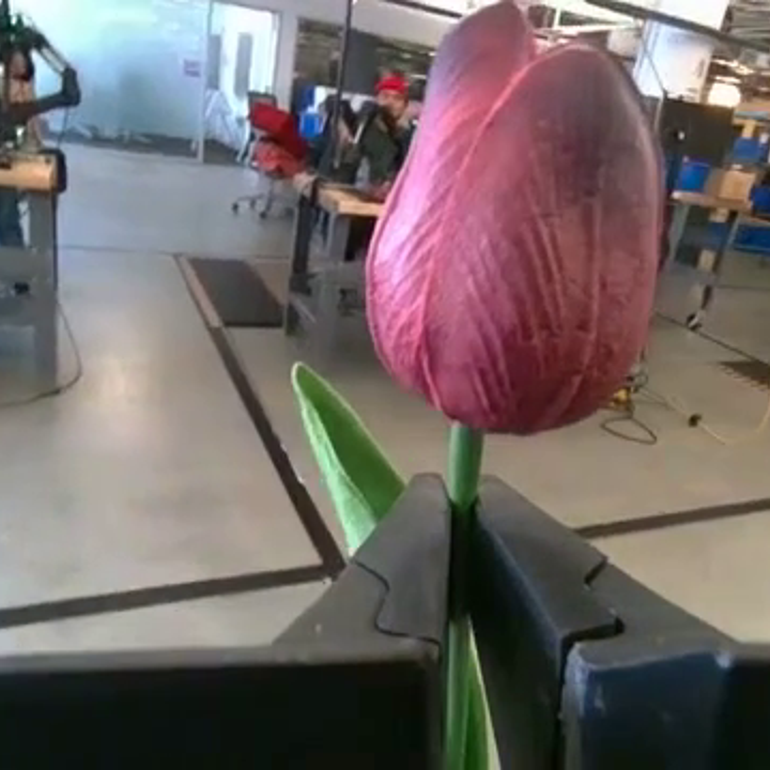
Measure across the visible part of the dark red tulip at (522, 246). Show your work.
True size ≈ 4.8 cm
Opposite edges: (463, 422), (590, 50)
Size in pixels = √((590 - 463)² + (422 - 50)²) = 393 px
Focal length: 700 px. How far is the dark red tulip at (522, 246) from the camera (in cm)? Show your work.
Distance = focal length · true size / size in pixels = 700 · 4.8 / 393 = 8.5 cm
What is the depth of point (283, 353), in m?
3.569
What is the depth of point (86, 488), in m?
2.199
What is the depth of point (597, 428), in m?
3.327
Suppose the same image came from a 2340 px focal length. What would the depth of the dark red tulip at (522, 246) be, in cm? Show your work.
Distance = focal length · true size / size in pixels = 2340 · 4.8 / 393 = 28.6 cm
